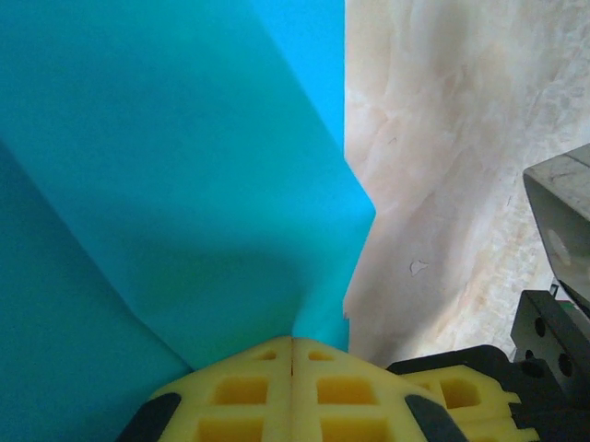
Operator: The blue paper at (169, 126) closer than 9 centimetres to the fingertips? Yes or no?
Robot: yes
